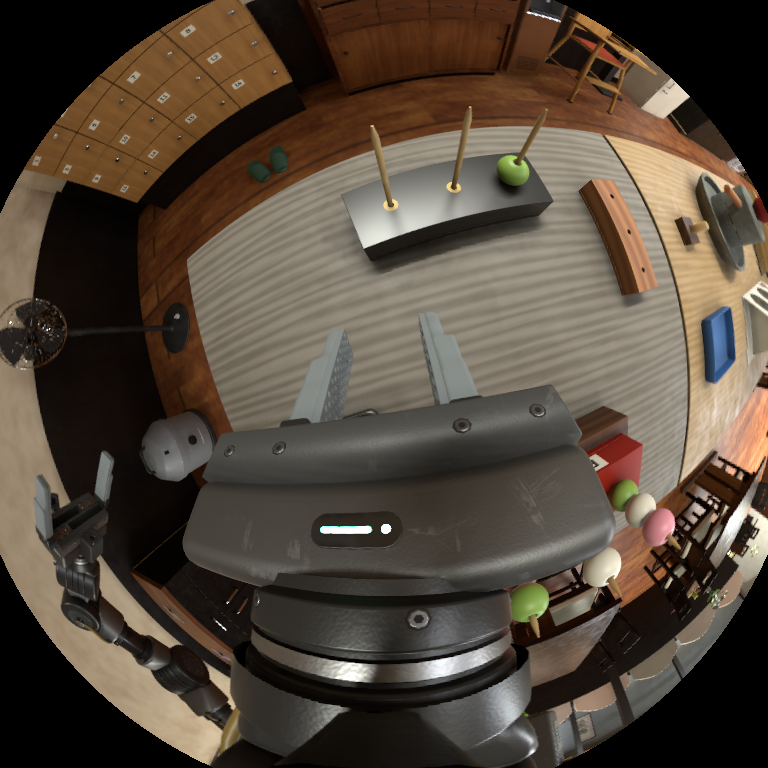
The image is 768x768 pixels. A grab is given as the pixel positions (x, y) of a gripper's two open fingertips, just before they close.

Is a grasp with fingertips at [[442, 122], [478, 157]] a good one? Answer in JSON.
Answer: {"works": true}

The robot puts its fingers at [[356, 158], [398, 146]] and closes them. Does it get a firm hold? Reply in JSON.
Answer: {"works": true}

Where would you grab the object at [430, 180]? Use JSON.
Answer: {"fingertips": [[456, 127], [472, 148]]}

